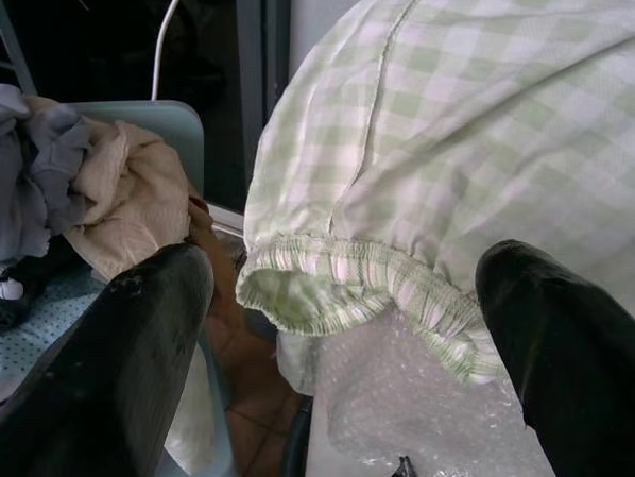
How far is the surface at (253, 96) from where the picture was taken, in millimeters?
Around 858 mm.
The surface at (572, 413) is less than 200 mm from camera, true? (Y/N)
Y.
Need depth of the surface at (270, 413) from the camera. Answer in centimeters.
Around 91.1 cm.
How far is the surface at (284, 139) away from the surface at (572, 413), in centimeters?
Around 22.2 cm.
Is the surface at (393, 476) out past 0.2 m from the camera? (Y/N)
Y.
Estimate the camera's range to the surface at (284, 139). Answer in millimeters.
Around 262 mm.
